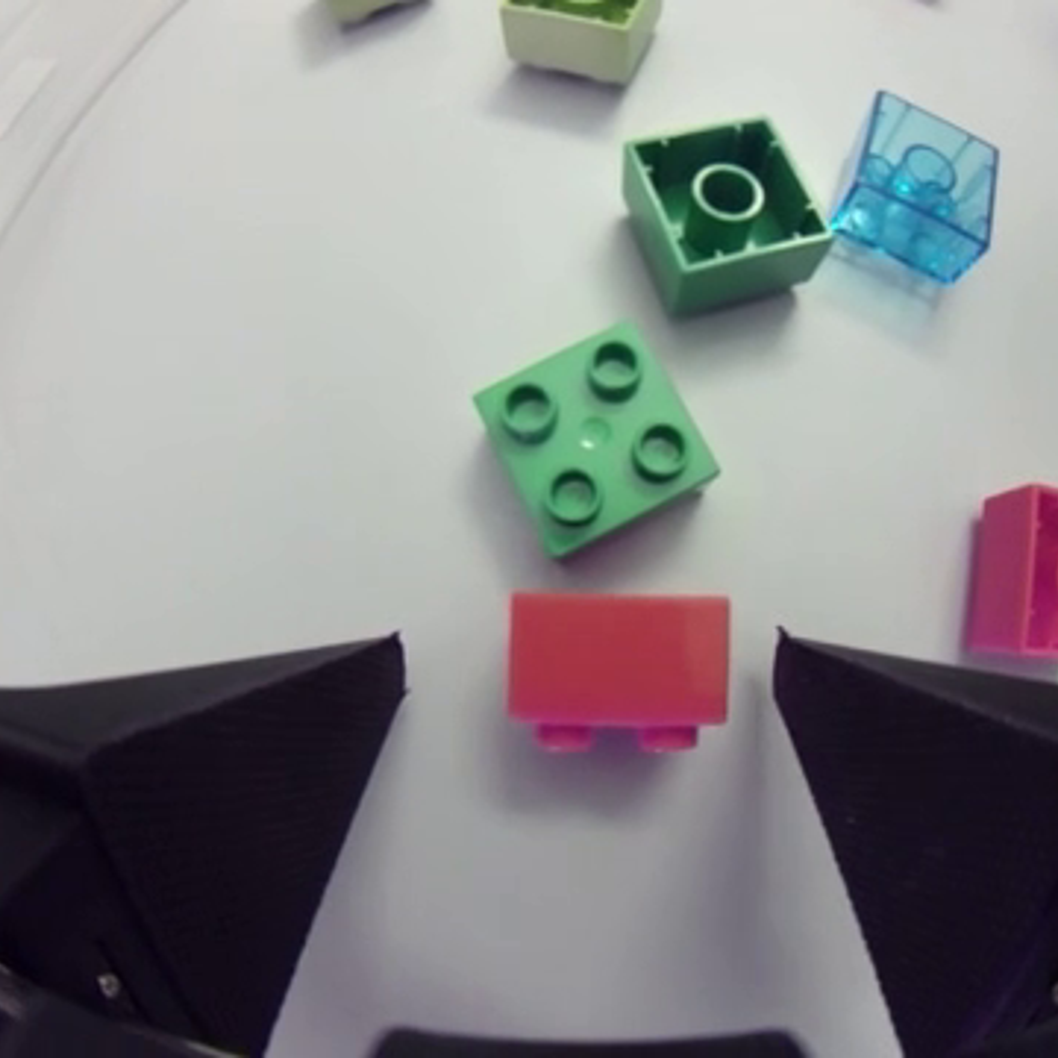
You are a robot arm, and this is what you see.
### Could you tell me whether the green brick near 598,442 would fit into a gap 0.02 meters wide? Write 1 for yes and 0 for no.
0

